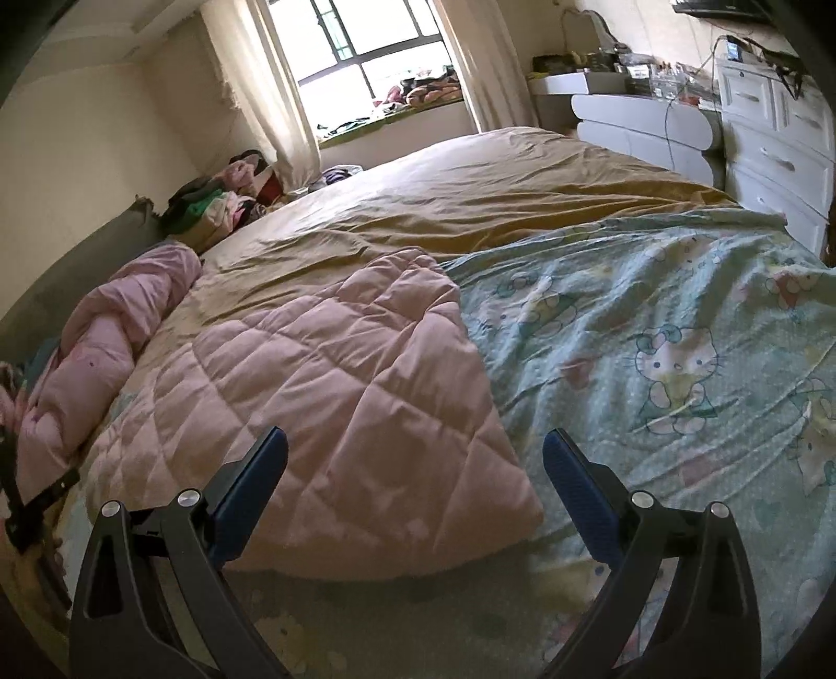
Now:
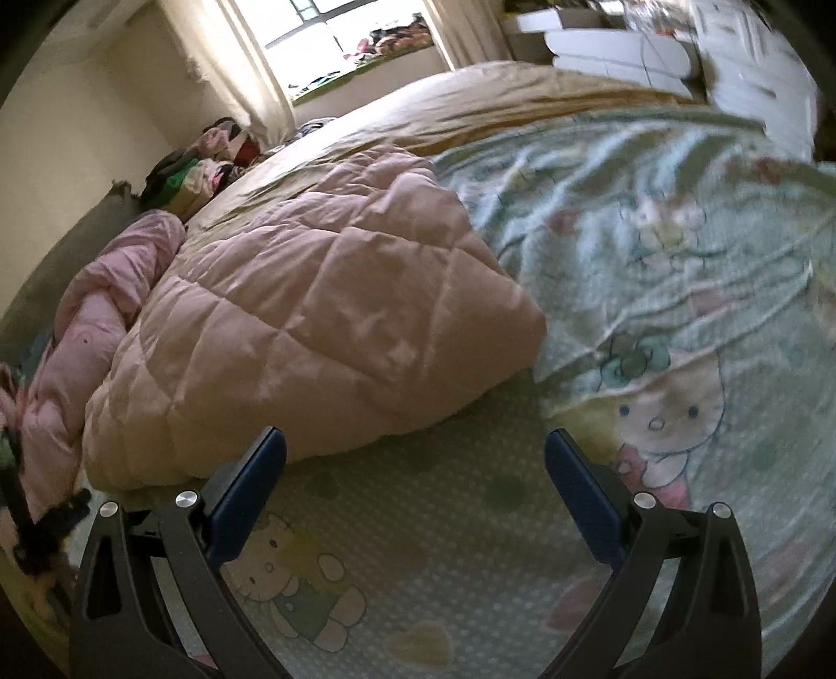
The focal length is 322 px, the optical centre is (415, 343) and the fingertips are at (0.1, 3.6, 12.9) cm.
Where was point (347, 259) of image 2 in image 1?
[371, 431]
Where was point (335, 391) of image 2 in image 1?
[356, 550]
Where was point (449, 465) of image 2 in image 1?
[445, 599]
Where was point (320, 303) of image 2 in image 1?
[344, 473]
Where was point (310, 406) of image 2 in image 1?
[332, 556]
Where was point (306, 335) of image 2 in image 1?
[332, 499]
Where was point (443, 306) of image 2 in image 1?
[457, 498]
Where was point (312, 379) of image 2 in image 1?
[337, 539]
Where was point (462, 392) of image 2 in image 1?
[464, 559]
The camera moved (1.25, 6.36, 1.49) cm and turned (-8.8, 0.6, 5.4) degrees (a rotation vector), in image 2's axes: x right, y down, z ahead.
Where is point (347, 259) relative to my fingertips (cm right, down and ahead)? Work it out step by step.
In image 1: (371, 431)
Lens distortion: small
Corrected for the turn = (371, 431) rotated by (8.8, -0.6, -5.4) degrees = (375, 384)
Parallax in y = 384 - 259 = 125 px
Pixels from centre = 384 - 343 = 41 px
Depth = (focal length * move down - pixels from centre * move ahead) / parallax = (322 * 6.36 - 41 * 1.49) / 125 = (2047.92 - 61.09) / 125 = 1986.83 / 125 = 15.9 cm
Right of the camera: about -3.5 cm
Down from the camera: about -4.3 cm
From the fingertips = (right, down, depth) - fingertips = (-3.5, -4.3, 15.9) - (0.1, 3.6, 12.9) = (-3.6, -7.9, 3.0) cm
Between the fingers? no
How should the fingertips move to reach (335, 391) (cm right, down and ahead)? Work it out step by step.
In image 1: (356, 550)
Lens distortion: too large to triangulate
Depth by eye: about 14.1 cm
Right of the camera = (x - centre x) * depth / focal length = (335 - 415) * 14.1 / 322 = -3.5 cm
Down from the camera = (y - centre y) * depth / focal length = (391 - 343) * 14.1 / 322 = 2.1 cm
From the fingertips = (right, down, depth) - fingertips = (-3.5, 2.1, 14.1) - (0.1, 3.6, 12.9) = (-3.6, -1.5, 1.2) cm
Between the fingers? no
